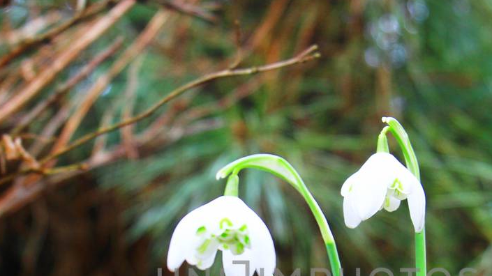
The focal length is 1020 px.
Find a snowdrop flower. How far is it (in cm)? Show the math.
Location: (226, 238)
Endpoints: (176, 230), (276, 252)
Size in the image = sqrt((276 - 176)^2 + (252 - 230)^2) = 102 px
Actual size ≈ 3.0 cm
Depth = focal length * actual size / size in the image = 1020 * 3.0 / 102 = 30.0 cm
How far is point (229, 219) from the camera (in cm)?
30.2
